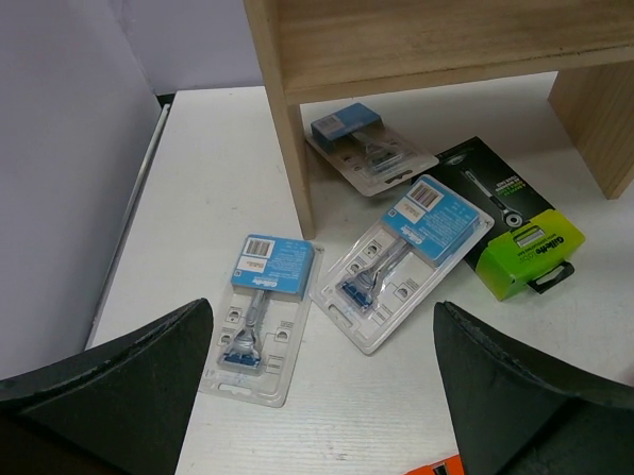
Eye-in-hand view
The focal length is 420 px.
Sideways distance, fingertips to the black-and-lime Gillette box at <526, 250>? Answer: Right 7.7 in.
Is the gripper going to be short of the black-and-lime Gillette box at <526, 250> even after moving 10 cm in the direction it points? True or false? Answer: True.
